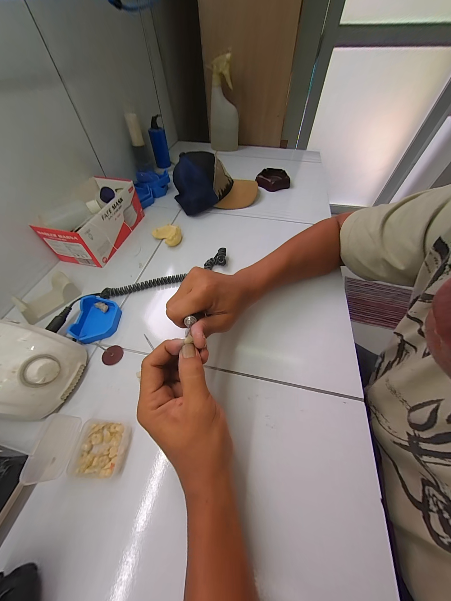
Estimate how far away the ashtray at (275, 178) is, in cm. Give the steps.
Endpoints: (255, 180), (290, 180)
Real size ≈ 10.8 cm
Size in pixels = 290 - 255 = 35 px
Focal length ≈ 200 px
Depth = focal length · real size / size in pixels = 200 · 10.8 / 35 = 61.7 cm
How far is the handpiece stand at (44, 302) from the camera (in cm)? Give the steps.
Endpoints: (20, 313), (71, 281)
Real size ≈ 10.6 cm
Size in pixels = √((71 - 20)² + (313 - 281)²) = 60 px
Depth = focal length · real size / size in pixels = 200 · 10.6 / 60 = 35.3 cm
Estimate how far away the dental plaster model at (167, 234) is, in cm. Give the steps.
Endpoints: (152, 235), (182, 235)
Real size ≈ 6.9 cm
Size in pixels = 182 - 152 = 30 px
Depth = focal length · real size / size in pixels = 200 · 6.9 / 30 = 46.0 cm
